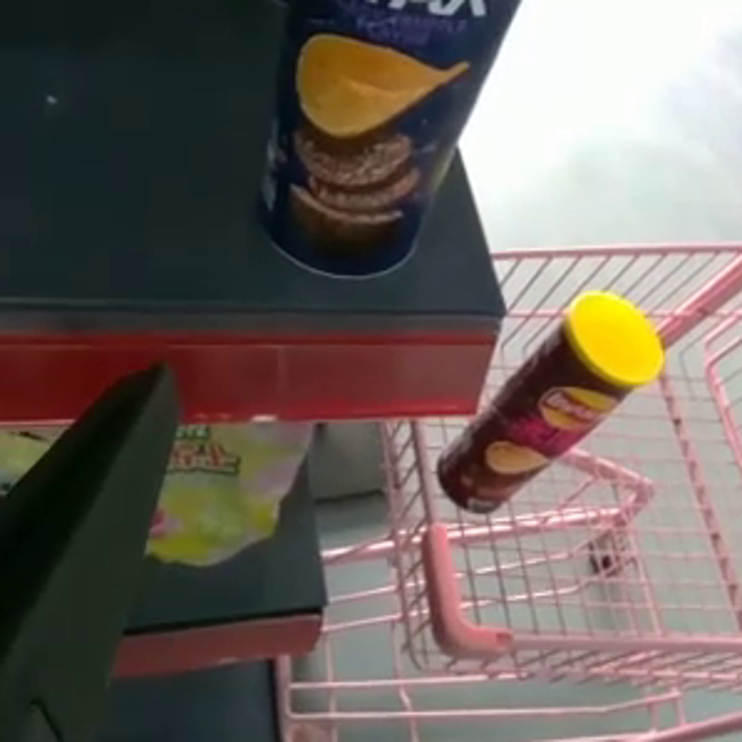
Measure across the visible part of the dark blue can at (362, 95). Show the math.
True size ≈ 5.8 cm
Edge pixels: (282, 61), (455, 136)
Size in pixels = √((455 − 282)² + (136 − 61)²) = 189 px
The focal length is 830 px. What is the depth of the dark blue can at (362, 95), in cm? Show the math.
Depth = focal length × true size ÷ size in pixels = 830 × 5.8 ÷ 189 = 25.5 cm
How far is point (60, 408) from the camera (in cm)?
29.0
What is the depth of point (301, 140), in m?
0.267
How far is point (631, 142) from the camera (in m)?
1.932
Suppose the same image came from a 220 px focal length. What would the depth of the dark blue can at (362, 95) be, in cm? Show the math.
Depth = focal length × true size ÷ size in pixels = 220 × 5.8 ÷ 189 = 6.8 cm
